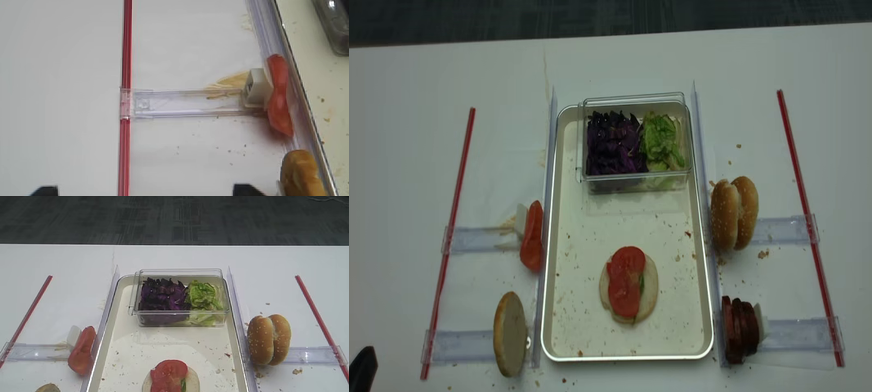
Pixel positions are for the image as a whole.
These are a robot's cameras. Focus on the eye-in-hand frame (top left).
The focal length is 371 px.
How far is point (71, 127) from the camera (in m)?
0.385
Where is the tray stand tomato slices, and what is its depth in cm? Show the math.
Pixel: (278, 104)
Endpoints: (274, 54), (280, 134)
Size in pixels = sqrt((280 - 274)**2 + (134 - 54)**2) = 80 px
True size ~ 8.1 cm
Depth = focal length * true size / size in pixels = 371 * 8.1 / 80 = 37.6 cm
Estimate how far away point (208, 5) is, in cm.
49.2
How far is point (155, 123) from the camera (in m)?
0.388
